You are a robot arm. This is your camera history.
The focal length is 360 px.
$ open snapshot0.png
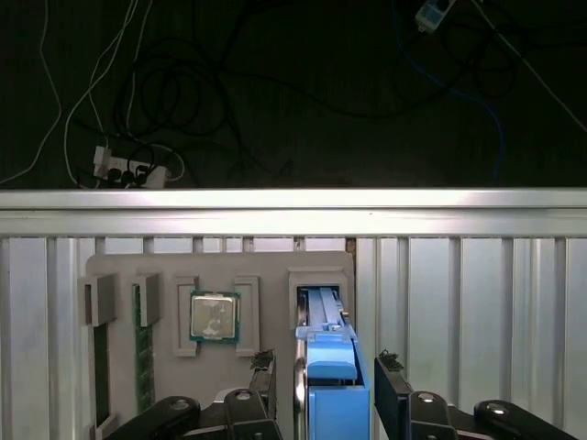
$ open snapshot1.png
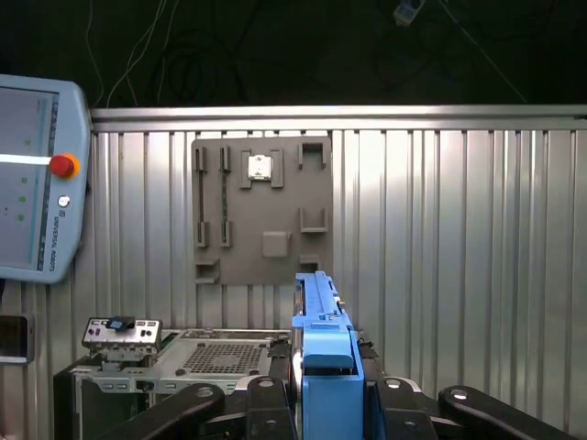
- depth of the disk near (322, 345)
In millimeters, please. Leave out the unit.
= 123
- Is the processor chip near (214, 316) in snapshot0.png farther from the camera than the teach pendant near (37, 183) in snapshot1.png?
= No
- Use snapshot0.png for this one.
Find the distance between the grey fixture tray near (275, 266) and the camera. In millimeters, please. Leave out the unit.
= 275
